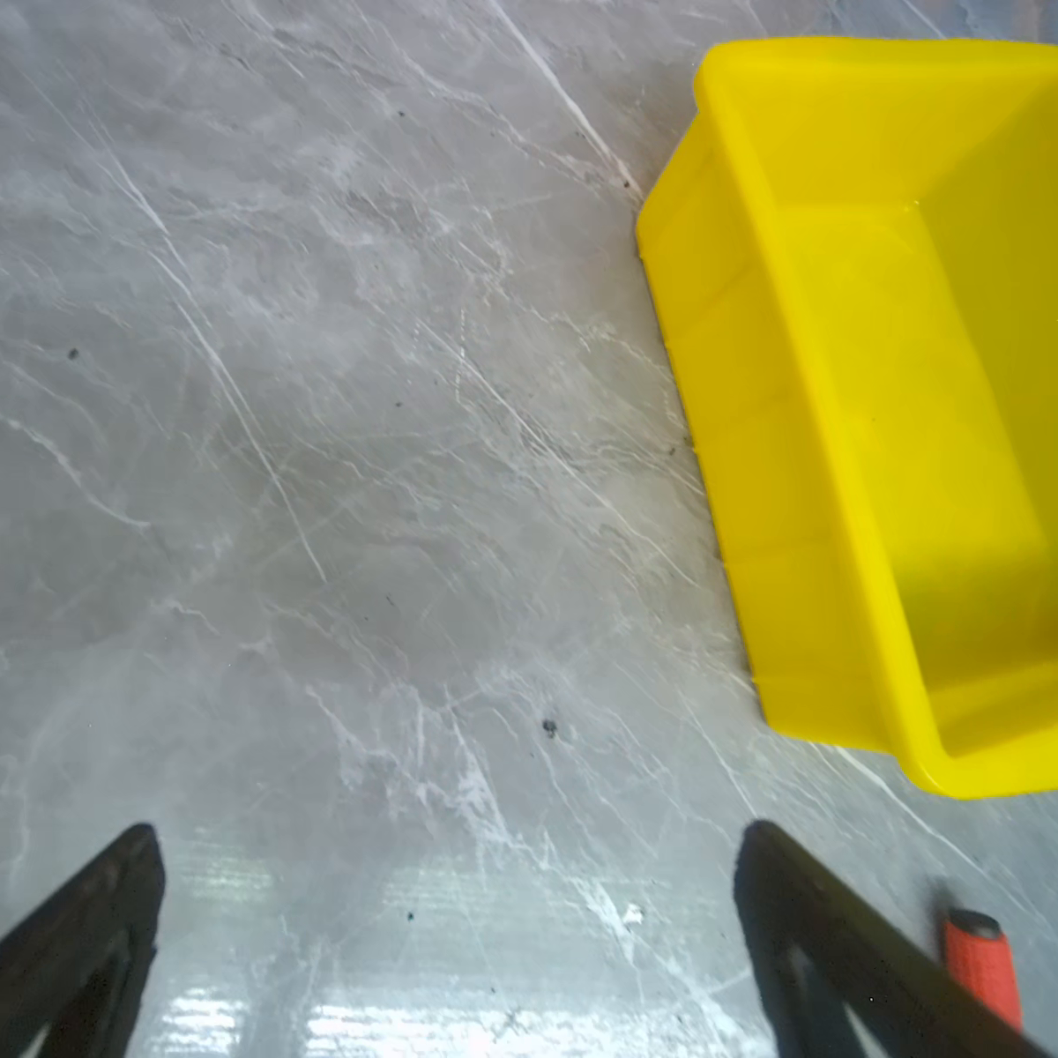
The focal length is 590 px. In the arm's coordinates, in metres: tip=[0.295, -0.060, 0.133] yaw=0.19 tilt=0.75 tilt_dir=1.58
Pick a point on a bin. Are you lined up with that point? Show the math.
Bin: pixel (1024, 570)
Spot straight below the gripper: (396, 771)
Offset right in the image: about 0.282 m
Offset up in the image: about 0.075 m
Image right, in the arm's axes = (cos(yaw), sin(yaw)) = (cos(0.19), sin(0.19)) = (0.982, 0.189)
Image up, in the arm's axes = (-sin(yaw), cos(yaw)) = (-0.189, 0.982)
Move = offset right * image right + offset up * image up = 0.282 * (0.982, 0.189) + 0.075 * (-0.189, 0.982) = (0.263, 0.127) m
New position = tip + move = (0.295, -0.060) + (0.263, 0.127) = (0.558, 0.067) m
Length of the move = sqrt(0.263^2 + 0.127^2) = 0.292 m
Lined up (within 0.02 m)? 0.292 >= 0.02, so no
